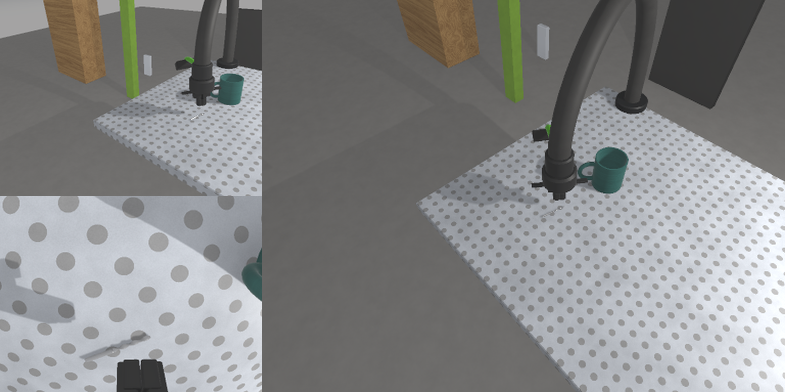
- Seen from the camera, which is farther off, pixel (233, 368) or pixel (54, 352)?
- Pixel (233, 368)
- Determine whether pixel (255, 250) is positioned at a distance of less than 6.4 centimetres from the camera. (Y/N)
- N
- distance from camera to pixel (7, 263)? Round it. Spell it out.
- Eleven centimetres
- Say how far pixel (255, 250) is from pixel (54, 352). Round it. Spell it out.
- Seventeen centimetres
- Is the camera more than 23 centimetres away from pixel (196, 245)? (Y/N)
- N
